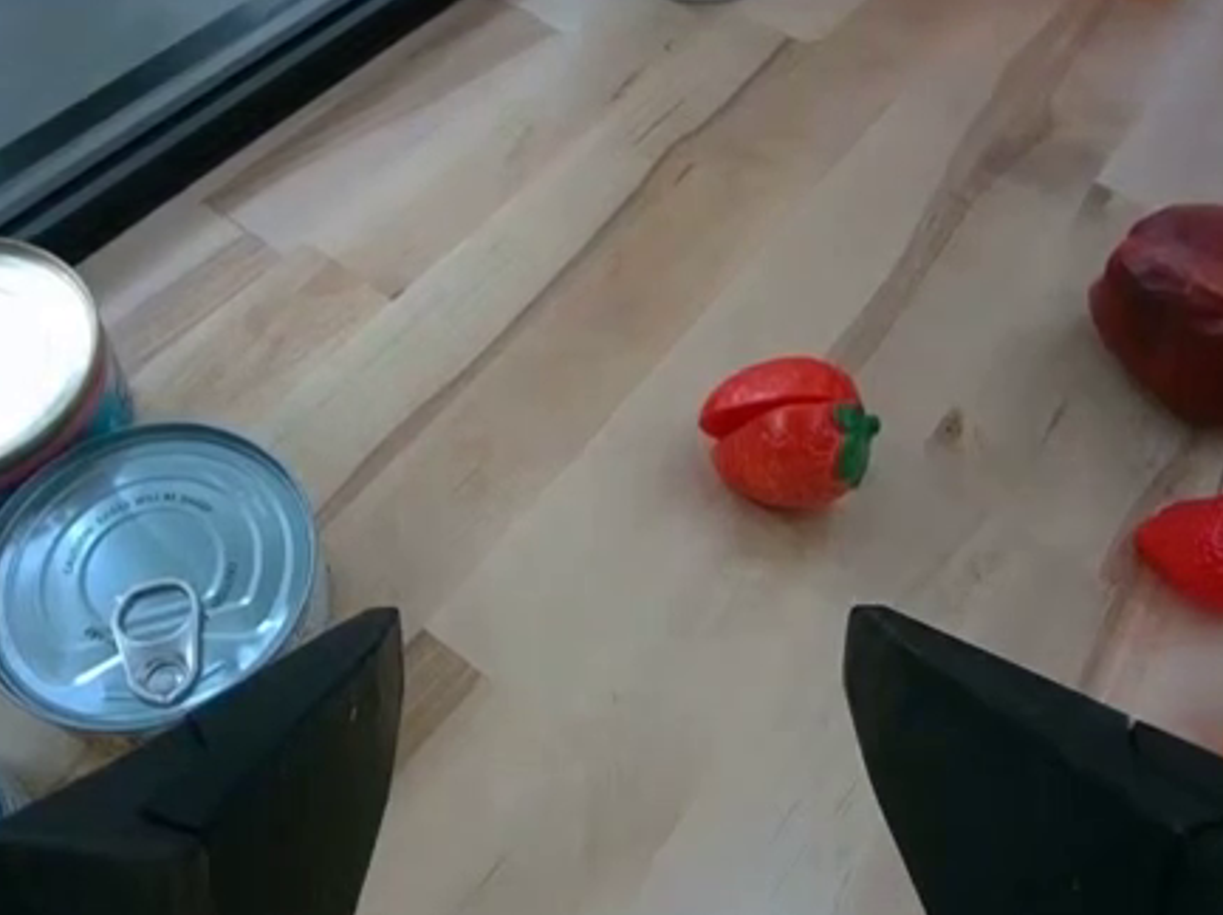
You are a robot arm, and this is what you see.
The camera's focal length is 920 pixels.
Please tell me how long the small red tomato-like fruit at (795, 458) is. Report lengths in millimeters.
~44 millimeters.
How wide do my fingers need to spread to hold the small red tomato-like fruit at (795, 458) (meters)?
~0.031 meters.
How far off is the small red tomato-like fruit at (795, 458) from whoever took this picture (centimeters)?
~25.9 centimeters.
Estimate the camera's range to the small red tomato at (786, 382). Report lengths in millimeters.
~265 millimeters.
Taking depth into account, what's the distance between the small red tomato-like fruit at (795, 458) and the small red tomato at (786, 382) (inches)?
~0.9 inches.
